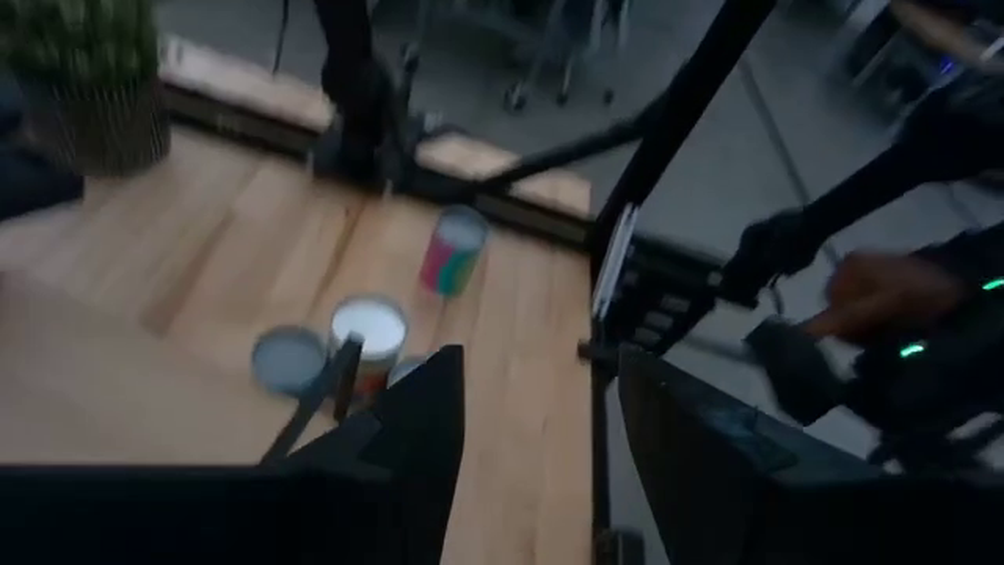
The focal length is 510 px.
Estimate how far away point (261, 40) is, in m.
2.490
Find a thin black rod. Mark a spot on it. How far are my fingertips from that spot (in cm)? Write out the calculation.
Where the fingertips would meet: pixel (552, 376), depth ≈ 11.0 cm
Thin black rod: pixel (695, 85), depth ≈ 56.6 cm
Forward = object depth - fingertip depth = 56.6 - 11.0 = 45.6 cm
Right of the fingertips ≈ 20.3 cm
Down from the fingertips ≈ -24.6 cm
Straight-line distance = sqrt(forward^2 + right^2 + down^2) = sqrt(45.6^2 + 20.3^2 + (-24.6)^2) = 55.6 cm
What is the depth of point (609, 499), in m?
0.529
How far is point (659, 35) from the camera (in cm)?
454.7
